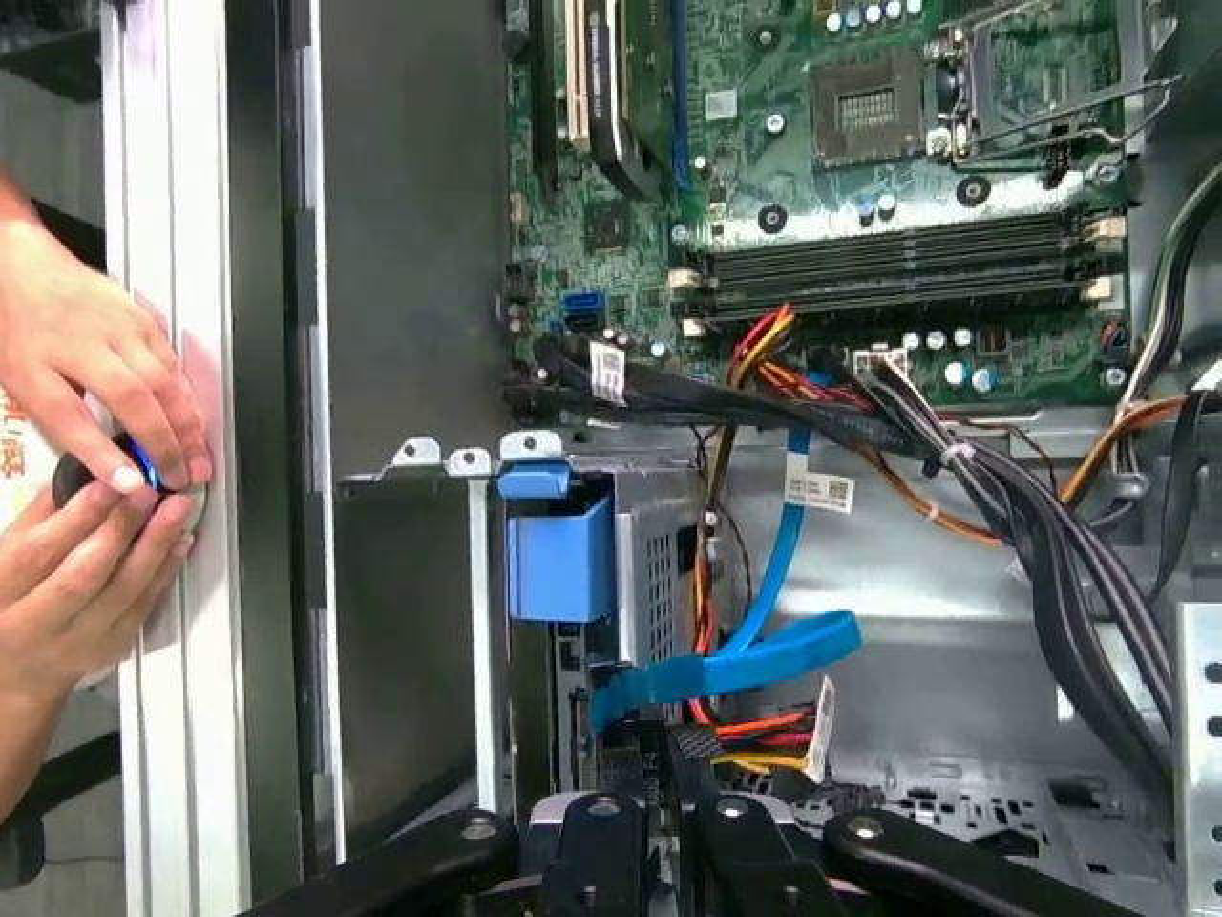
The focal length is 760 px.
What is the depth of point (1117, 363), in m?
0.265
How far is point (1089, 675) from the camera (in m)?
0.178
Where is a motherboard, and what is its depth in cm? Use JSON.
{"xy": [902, 170], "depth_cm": 29.0}
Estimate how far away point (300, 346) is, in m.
0.203
